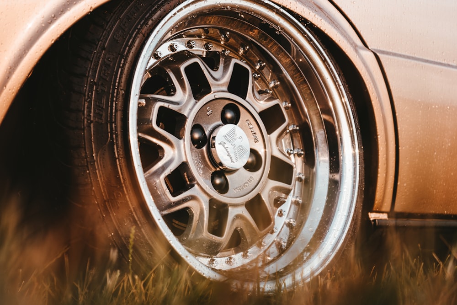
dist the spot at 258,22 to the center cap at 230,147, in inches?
7.3 in
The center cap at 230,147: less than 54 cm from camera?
No.
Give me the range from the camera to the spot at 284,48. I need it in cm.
The spot at 284,48 sits about 105.2 cm away.
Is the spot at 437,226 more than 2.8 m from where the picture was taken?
No.
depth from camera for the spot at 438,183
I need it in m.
The spot at 438,183 sits about 1.134 m away.
